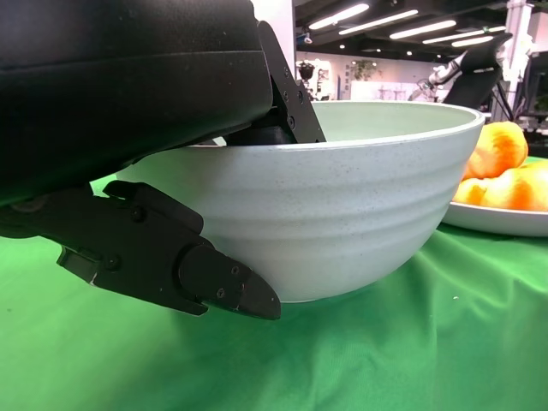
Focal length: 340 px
Looking at this photo, what's the depth of the spot at pixel column 410, row 348 (cm)? Tell me briefly. Around 15.3 centimeters.
Verify: the spot at pixel column 212, row 172 has smaller depth from the camera than the spot at pixel column 186, row 27. Return a boolean. False
I'm trying to figure out how much farther back the spot at pixel column 420, row 113 is than the spot at pixel column 514, row 334. Any idea (cm)? Tell me briefly. 8.5 centimeters farther.
What's the 3D distance the spot at pixel column 514, row 334 to the spot at pixel column 212, row 172 (cm)? Tell me briefly. It comes to 16.5 centimeters.
How far does the spot at pixel column 73, row 48 lie from the point of view of this shot (cm)? Tell me briefly. 6.1 centimeters or so.
For this image, determine the depth of the spot at pixel column 417, row 20. I need it in cm. Tell me briefly. Estimated at 524.4 centimeters.
